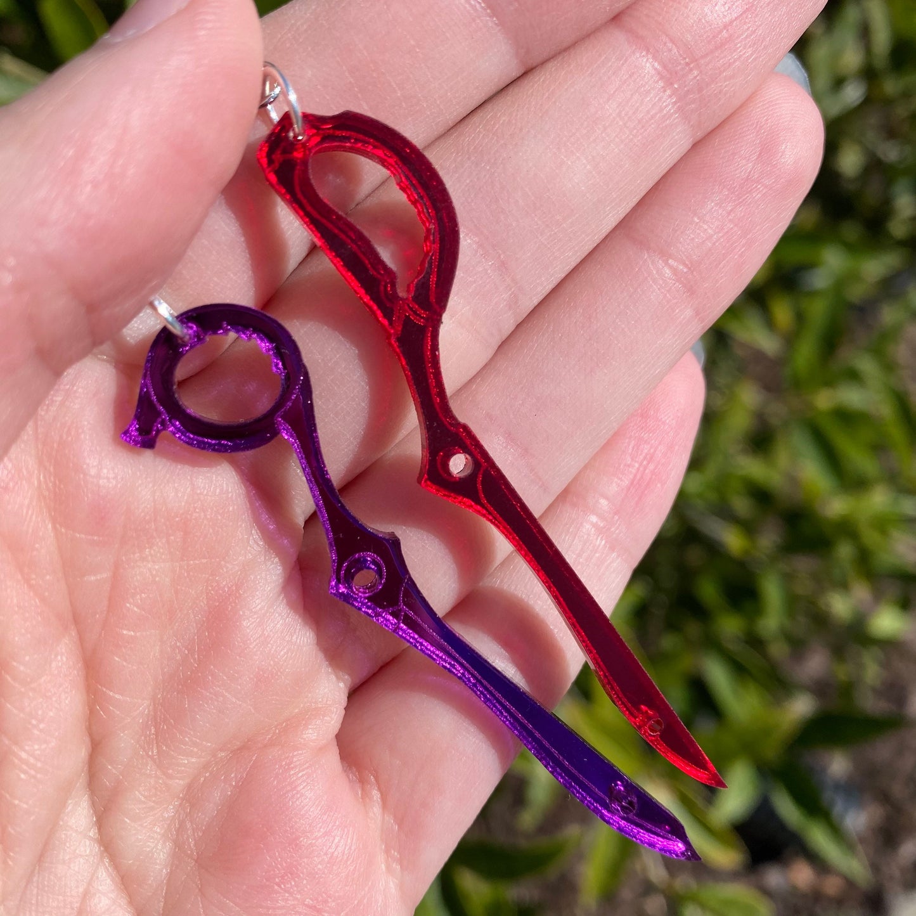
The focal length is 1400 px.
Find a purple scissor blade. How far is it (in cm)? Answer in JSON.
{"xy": [383, 566], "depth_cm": 14.7}
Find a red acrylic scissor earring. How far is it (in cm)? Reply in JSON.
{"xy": [422, 372], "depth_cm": 14.9}
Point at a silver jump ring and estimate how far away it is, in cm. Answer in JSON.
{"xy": [275, 92], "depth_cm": 14.5}
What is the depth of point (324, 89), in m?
0.15
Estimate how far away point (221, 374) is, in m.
0.15
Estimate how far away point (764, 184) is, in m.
0.16
